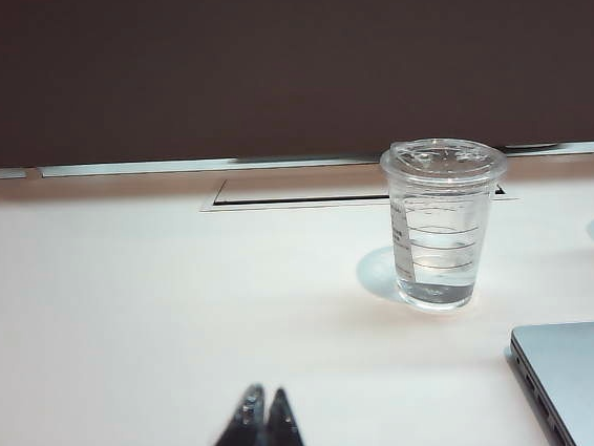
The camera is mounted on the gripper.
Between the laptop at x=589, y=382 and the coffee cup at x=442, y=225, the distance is 5in.
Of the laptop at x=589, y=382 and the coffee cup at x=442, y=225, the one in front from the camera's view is the laptop.
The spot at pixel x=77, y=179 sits 31in from the camera.
